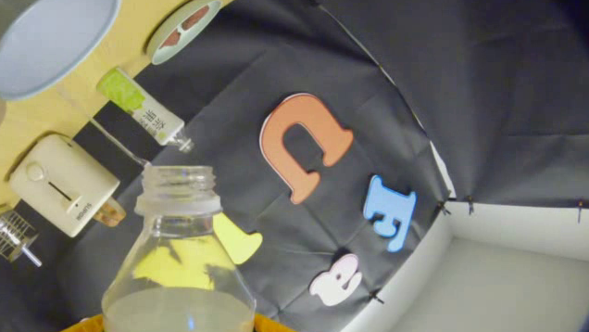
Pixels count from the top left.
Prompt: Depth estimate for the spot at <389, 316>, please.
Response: The depth is 1497 millimetres.

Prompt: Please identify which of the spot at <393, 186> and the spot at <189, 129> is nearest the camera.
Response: The closer one is the spot at <189, 129>.

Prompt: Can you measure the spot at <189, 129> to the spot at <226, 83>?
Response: Approximately 175 millimetres.

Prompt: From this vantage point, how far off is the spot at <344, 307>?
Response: Maybe 1211 millimetres.

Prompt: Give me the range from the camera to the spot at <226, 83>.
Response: Around 761 millimetres.

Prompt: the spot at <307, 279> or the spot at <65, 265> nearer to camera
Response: The spot at <65, 265> is the nearer one.

